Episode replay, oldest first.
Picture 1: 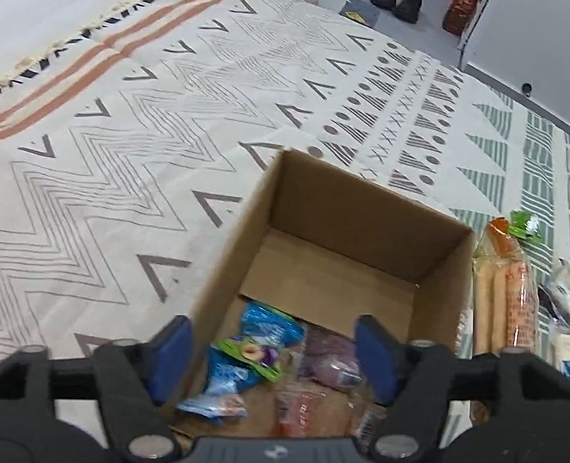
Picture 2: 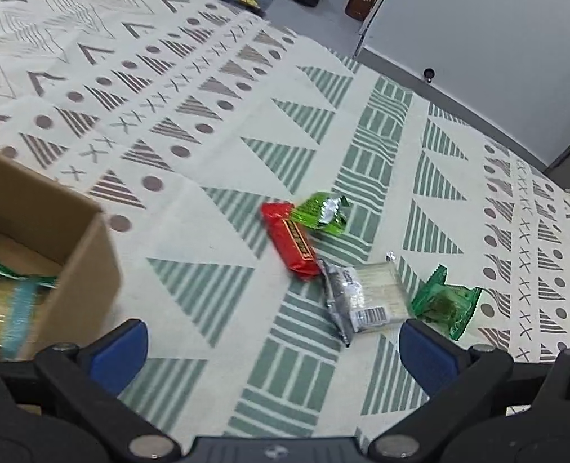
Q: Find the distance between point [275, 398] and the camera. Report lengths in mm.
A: about 260 mm
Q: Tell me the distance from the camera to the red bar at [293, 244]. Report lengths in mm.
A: about 321 mm
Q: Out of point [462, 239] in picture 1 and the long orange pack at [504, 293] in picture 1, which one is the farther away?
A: point [462, 239] in picture 1
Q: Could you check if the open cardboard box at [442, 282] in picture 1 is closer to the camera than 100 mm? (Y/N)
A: N
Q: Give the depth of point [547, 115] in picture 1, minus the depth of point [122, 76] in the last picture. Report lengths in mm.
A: 994 mm
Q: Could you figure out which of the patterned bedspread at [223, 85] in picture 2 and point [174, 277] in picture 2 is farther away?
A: the patterned bedspread at [223, 85] in picture 2
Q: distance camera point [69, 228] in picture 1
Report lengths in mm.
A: about 326 mm
